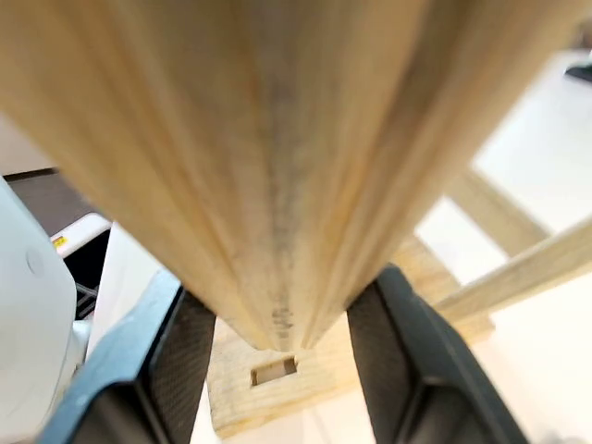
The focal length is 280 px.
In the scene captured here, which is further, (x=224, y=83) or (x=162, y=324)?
(x=162, y=324)

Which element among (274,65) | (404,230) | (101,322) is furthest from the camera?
(101,322)

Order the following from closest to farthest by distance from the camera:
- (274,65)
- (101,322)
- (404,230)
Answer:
(274,65) → (404,230) → (101,322)

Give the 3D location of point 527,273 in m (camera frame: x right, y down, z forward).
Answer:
(0.118, 0.018, 0.140)

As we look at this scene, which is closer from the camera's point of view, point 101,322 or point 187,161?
point 187,161

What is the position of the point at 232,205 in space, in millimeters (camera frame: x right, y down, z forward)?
(-9, -5, 44)

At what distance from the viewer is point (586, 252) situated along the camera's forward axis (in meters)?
0.12

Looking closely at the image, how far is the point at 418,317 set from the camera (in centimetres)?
6.2

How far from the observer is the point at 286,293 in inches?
2.55

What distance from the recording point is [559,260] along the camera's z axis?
12.7 cm

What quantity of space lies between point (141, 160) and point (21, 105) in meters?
0.01

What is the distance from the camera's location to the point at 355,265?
0.06 m

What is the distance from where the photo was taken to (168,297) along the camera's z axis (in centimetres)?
6.6

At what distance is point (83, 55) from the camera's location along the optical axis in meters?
0.03

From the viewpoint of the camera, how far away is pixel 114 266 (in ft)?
1.07

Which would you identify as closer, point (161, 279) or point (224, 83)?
point (224, 83)

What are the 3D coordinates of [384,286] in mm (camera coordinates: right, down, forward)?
(23, 12, 69)

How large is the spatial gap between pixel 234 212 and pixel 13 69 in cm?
3.0

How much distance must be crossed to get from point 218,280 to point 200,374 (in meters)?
0.03

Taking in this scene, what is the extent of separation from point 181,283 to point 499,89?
0.07 metres

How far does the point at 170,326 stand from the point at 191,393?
2.2 centimetres

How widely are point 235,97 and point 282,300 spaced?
0.05m

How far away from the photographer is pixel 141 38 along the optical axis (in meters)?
0.03
